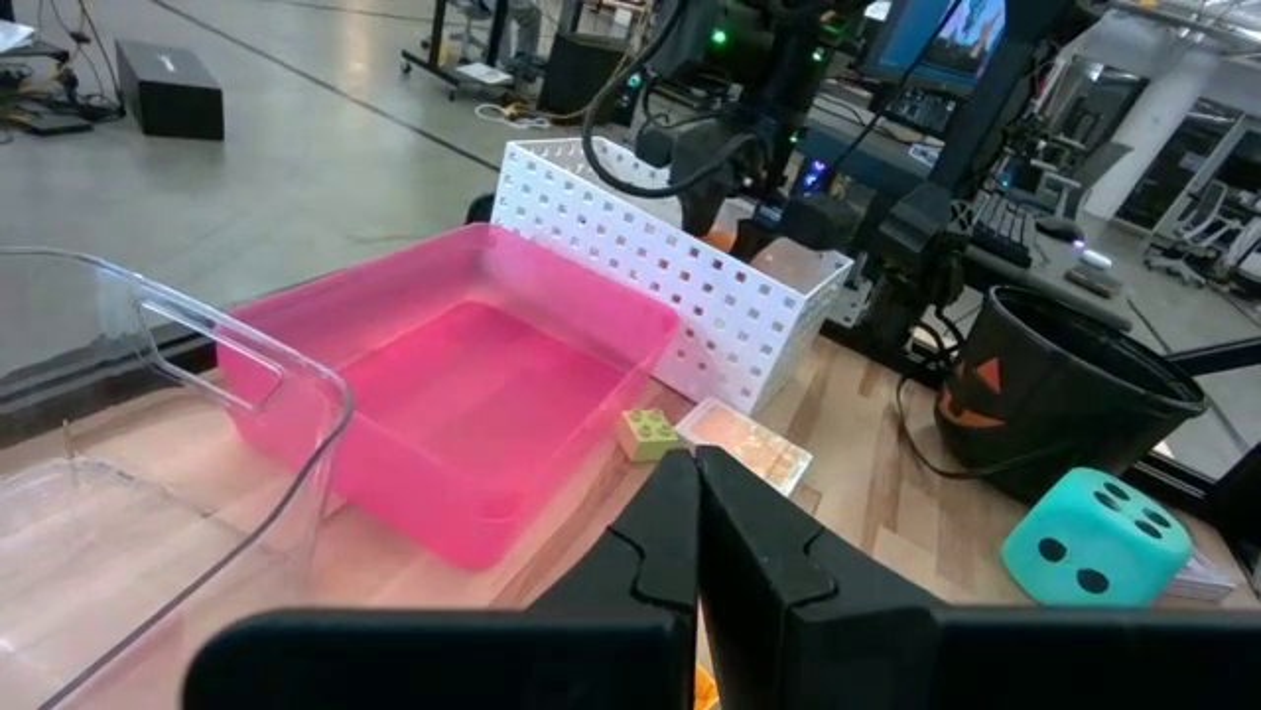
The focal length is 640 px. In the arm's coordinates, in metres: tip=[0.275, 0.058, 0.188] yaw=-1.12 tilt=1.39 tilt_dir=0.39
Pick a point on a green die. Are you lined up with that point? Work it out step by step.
Green die: pixel (645, 432)
Spot straight below the gripper: below the image
Error right in the image ≈ 0.052 m
Error up in the image ≈ 0.261 m
Image right, in the arm's axes = (cos(yaw), sin(yaw)) = (cos(-1.12), sin(-1.12)) = (0.436, -0.900)
Image up, in the arm's axes = (-sin(yaw), cos(yaw)) = (0.900, 0.436)
Move = error right * image right + error up * image up = 0.052 * (0.436, -0.900) + 0.261 * (0.900, 0.436) = (0.258, 0.067) m
Goal = tip + move = (0.275, 0.058) + (0.258, 0.067) = (0.533, 0.125) m
Distance to move = sqrt(0.258^2 + 0.067^2) = 0.267 m
Lined up (within 0.02 m)? 0.267 >= 0.02, so no
